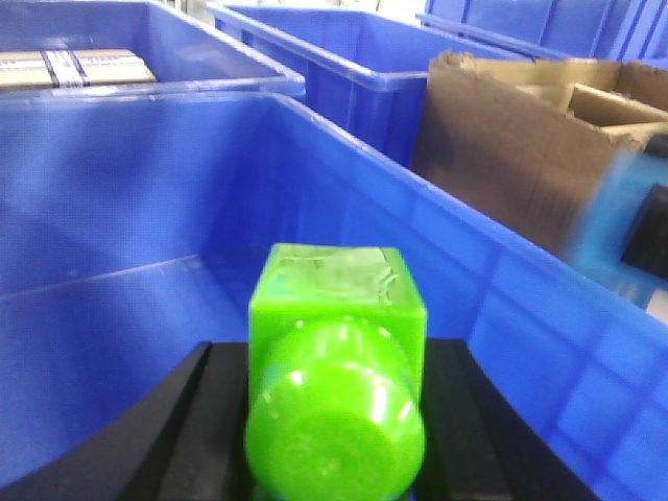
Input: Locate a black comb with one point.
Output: Black comb not visible.
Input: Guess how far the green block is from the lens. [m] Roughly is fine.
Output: 0.08
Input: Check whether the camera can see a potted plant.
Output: No.
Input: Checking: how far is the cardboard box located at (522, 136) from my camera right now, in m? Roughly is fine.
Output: 0.47
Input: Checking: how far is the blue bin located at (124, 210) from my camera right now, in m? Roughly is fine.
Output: 0.45
